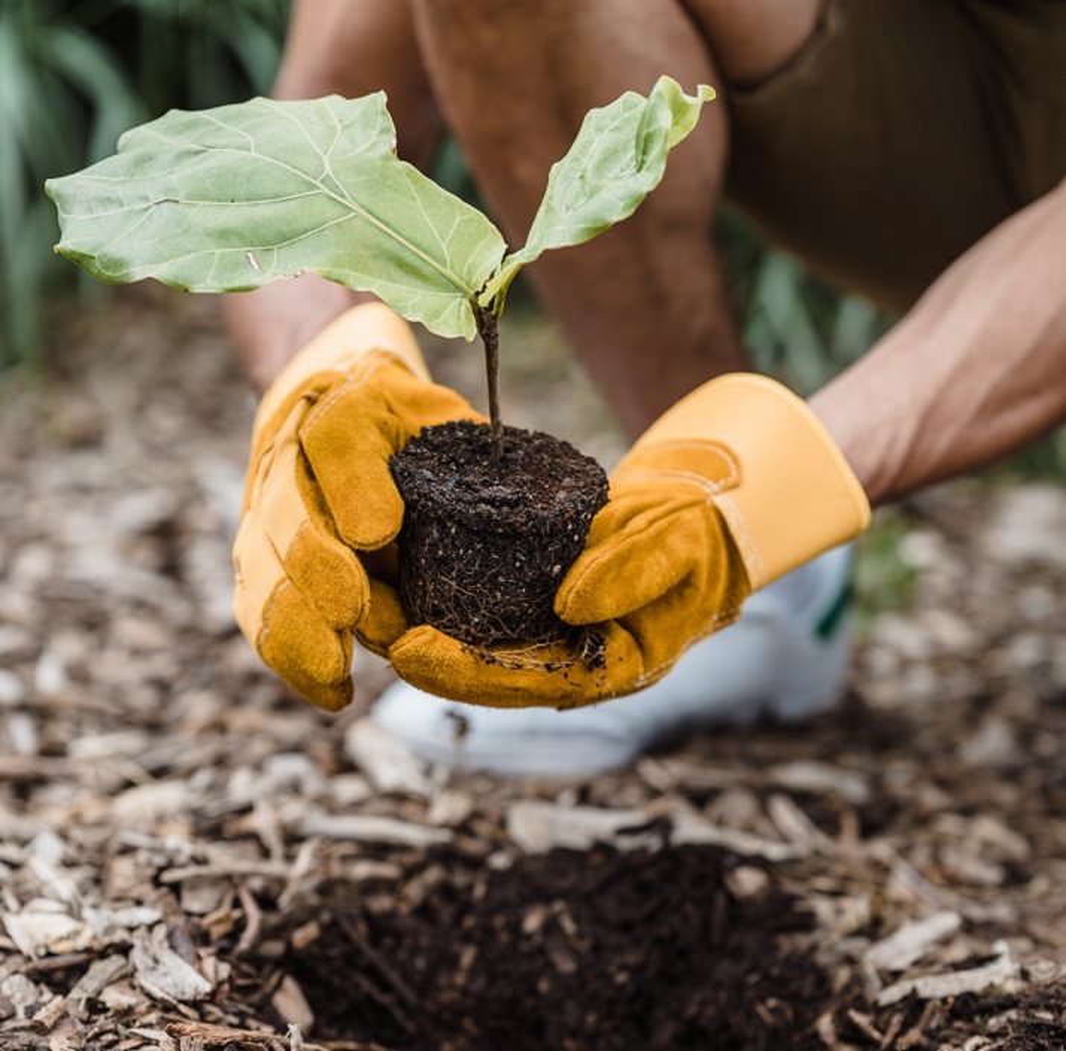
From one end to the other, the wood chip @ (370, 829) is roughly 9.4 centimetres.
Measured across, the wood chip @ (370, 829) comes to 1.6 centimetres.
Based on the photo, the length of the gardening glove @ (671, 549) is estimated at 22.8 centimetres.
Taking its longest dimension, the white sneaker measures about 30.6 centimetres.
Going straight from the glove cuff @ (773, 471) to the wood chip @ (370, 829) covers 35.6 centimetres.
